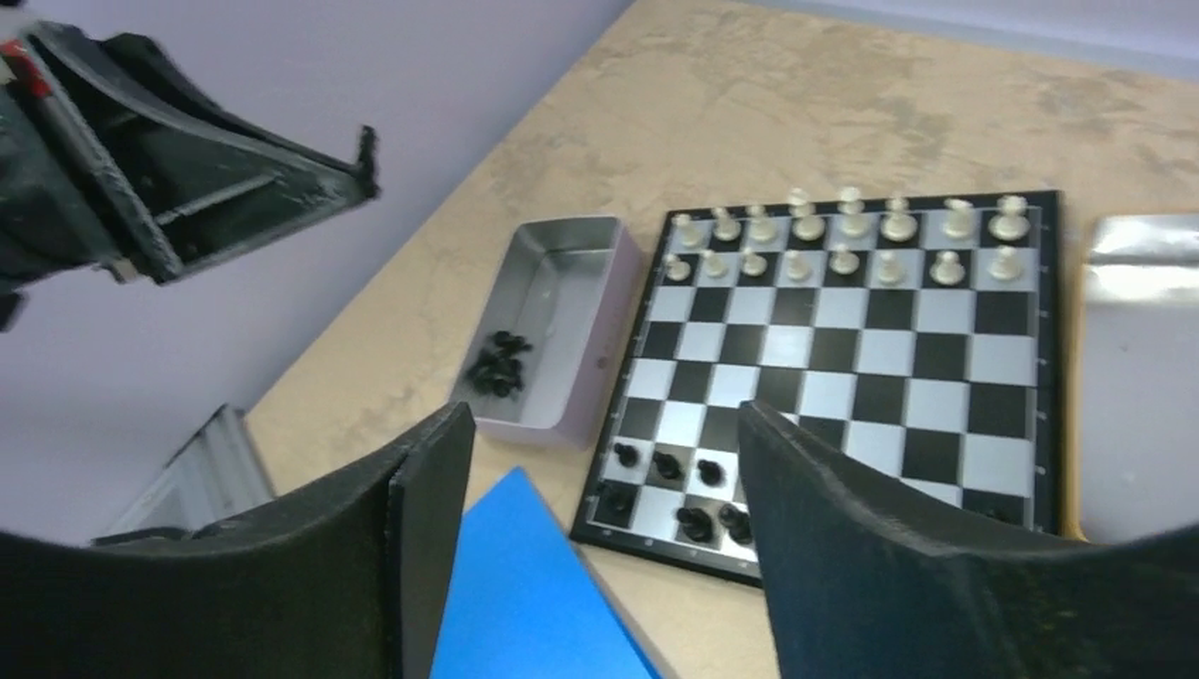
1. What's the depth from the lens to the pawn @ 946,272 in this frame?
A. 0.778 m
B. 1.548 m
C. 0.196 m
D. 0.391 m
D. 0.391 m
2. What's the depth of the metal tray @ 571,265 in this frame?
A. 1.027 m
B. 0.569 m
B. 0.569 m
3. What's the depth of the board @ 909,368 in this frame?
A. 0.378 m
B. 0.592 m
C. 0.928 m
A. 0.378 m
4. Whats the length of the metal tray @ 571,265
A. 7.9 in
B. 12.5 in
A. 7.9 in
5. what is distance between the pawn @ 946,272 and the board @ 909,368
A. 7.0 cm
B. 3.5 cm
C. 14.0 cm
A. 7.0 cm
